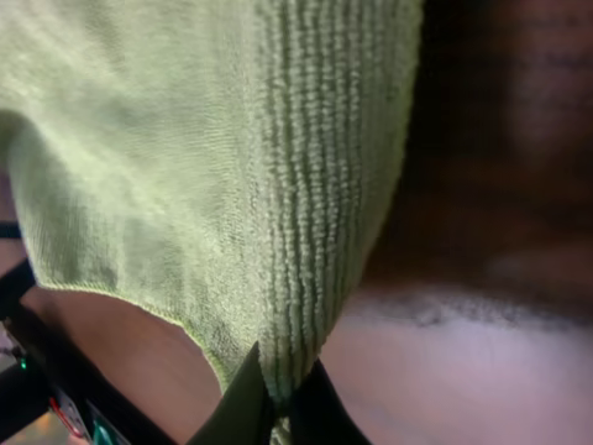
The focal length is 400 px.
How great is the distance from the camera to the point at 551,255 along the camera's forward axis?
0.249ft

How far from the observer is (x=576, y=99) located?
0.211 feet

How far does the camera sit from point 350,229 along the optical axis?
82 millimetres

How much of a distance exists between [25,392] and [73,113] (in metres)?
0.356

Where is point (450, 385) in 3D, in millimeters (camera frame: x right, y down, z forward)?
(39, 41, 103)

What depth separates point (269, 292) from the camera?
82 millimetres

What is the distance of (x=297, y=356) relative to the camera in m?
0.079

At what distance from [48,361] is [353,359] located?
39.1 cm

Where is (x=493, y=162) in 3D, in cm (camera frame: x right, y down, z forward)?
(3.6, -1.1, 7.6)

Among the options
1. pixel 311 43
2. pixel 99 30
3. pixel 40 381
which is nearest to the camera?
pixel 311 43

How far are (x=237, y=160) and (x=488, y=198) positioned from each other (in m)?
0.068

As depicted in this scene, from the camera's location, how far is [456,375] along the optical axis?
101 millimetres

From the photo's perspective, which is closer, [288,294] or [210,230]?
[288,294]

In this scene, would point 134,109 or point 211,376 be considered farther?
point 211,376

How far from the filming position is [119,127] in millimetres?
152

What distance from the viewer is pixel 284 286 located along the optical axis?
3.20 inches

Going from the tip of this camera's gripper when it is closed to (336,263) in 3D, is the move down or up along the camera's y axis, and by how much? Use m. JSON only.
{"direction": "up", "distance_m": 0.026}

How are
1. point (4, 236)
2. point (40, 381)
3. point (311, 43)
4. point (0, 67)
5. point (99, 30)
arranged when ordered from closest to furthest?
1. point (311, 43)
2. point (99, 30)
3. point (0, 67)
4. point (4, 236)
5. point (40, 381)

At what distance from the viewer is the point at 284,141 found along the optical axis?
76 mm

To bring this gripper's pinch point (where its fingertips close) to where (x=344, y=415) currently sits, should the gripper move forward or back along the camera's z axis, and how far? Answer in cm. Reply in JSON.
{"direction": "back", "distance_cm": 3.4}

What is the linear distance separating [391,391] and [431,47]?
3.63 inches

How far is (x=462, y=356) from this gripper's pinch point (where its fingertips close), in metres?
0.044

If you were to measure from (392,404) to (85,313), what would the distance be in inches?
10.65

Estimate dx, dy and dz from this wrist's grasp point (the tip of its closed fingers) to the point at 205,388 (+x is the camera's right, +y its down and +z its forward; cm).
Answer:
(-4.4, 5.4, 11.5)

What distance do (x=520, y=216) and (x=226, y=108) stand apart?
0.078m

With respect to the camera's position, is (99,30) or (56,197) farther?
(56,197)

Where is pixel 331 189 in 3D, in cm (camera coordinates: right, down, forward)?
(0.7, -0.6, 7.8)
